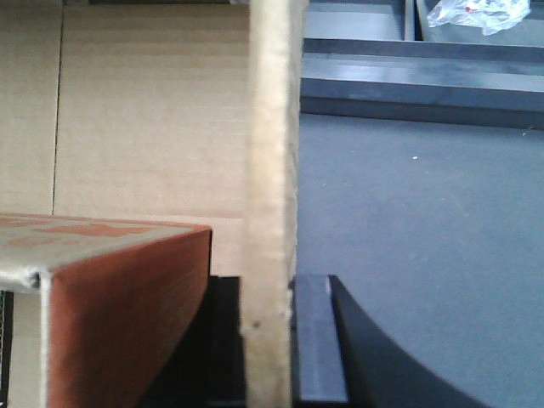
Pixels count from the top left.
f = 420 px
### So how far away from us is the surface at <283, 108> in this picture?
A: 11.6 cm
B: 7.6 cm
B

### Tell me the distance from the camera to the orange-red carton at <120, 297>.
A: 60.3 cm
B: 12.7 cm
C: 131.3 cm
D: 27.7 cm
B

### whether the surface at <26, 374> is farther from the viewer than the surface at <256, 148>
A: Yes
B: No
A

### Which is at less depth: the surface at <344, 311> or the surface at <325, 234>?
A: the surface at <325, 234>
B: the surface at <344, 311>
B

